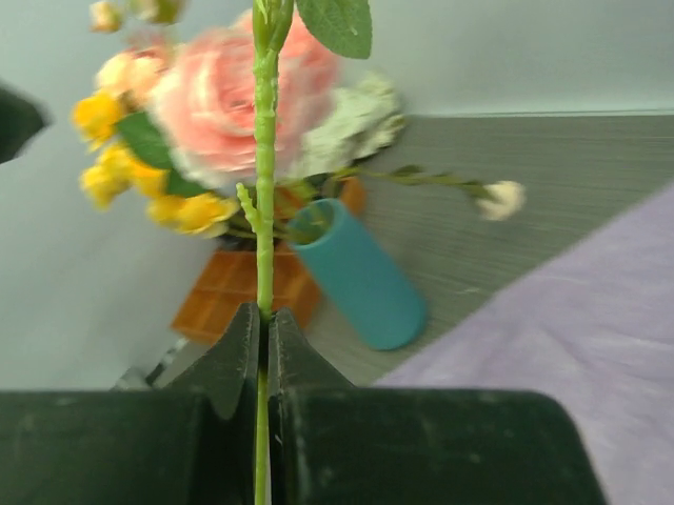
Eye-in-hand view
Which thirds line could the lilac paper seen at (598, 334) reach without crossing the centre of the frame: left or right?
A) right
B) left
Answer: A
To centre the lilac paper seen at (598, 334), which direction would be productive to pan, right or left?
A) left
B) right
Answer: B
